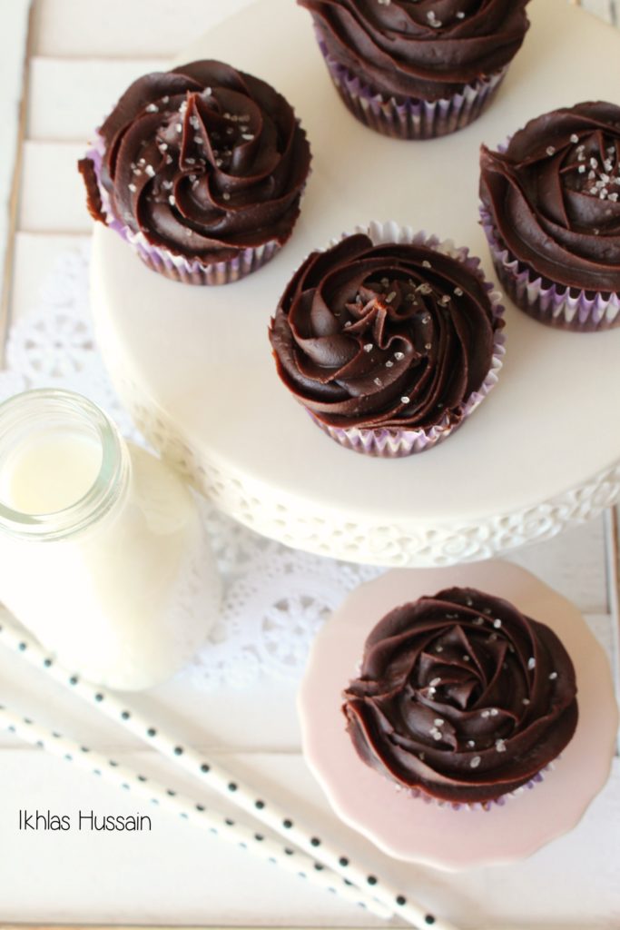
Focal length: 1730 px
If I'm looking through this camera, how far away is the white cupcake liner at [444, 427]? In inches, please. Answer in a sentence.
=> Seen from the camera, the white cupcake liner at [444, 427] lies at a depth of 19.5 inches.
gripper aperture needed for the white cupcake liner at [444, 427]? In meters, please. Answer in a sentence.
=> The physical width of the white cupcake liner at [444, 427] comes out to 0.065 meters.
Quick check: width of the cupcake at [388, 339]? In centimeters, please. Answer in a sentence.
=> The cupcake at [388, 339] is approximately 6.7 centimeters in width.
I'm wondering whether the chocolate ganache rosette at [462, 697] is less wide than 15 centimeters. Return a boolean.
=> true
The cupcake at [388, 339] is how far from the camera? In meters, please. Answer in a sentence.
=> From the viewpoint of this photo, the cupcake at [388, 339] is 0.492 meters away.
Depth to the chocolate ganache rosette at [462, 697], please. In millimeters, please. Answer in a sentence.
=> The chocolate ganache rosette at [462, 697] has a depth from the camera of 522 millimeters.
